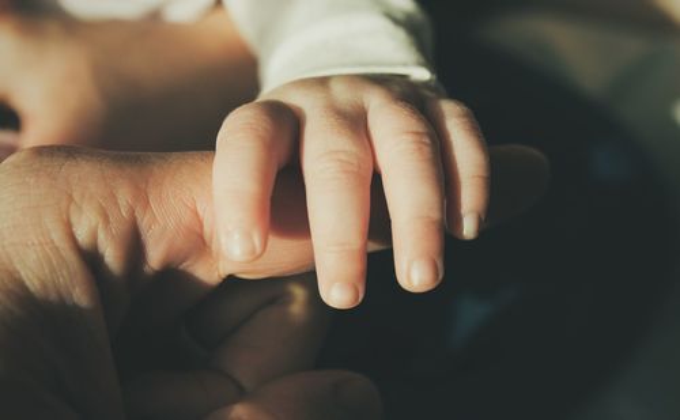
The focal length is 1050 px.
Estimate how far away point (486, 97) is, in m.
0.348
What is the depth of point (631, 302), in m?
0.324
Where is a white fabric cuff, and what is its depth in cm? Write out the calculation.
Location: (344, 52)
Edges: (260, 59), (416, 46)
Span in the image = √((416 − 260)² + (59 − 46)²) = 157 px
Real span ≈ 4.2 cm
Depth = focal length × real span ÷ span in the image = 1050 × 4.2 ÷ 157 = 28.1 cm
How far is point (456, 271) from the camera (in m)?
0.322
